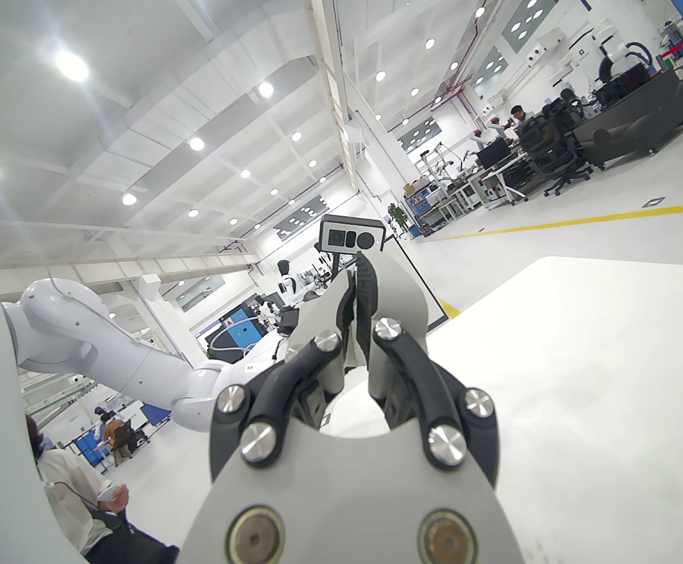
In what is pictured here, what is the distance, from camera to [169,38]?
2.548m

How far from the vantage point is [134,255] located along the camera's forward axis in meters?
5.432

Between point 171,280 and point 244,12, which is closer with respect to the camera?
point 244,12

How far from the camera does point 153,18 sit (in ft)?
7.517

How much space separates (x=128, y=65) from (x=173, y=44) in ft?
1.779

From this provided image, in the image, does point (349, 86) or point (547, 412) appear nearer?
point (547, 412)

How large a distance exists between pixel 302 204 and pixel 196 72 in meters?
4.197

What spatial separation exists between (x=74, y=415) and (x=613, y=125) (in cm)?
905.6

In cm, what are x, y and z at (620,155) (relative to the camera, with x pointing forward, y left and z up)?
(261.6, -308.1, 127.0)

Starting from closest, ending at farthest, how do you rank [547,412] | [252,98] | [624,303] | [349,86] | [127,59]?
[547,412] → [624,303] → [127,59] → [252,98] → [349,86]

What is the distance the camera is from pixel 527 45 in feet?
17.287

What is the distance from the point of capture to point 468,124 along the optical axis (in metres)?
6.611

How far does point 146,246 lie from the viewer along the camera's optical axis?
17.968ft

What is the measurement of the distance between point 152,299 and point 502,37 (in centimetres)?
1001.1

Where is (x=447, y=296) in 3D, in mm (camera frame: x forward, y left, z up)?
(2753, -1125, -285)

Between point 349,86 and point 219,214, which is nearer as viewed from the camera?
point 349,86

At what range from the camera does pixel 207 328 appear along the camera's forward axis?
637.9 cm

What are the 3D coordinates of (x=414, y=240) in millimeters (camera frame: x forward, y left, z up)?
(7011, -1967, 819)

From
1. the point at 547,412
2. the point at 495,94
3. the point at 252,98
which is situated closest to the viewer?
the point at 547,412

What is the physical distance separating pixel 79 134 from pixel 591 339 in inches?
183.65

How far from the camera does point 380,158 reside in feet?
19.283

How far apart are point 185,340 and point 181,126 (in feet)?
13.829

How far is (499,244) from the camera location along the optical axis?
3162 millimetres
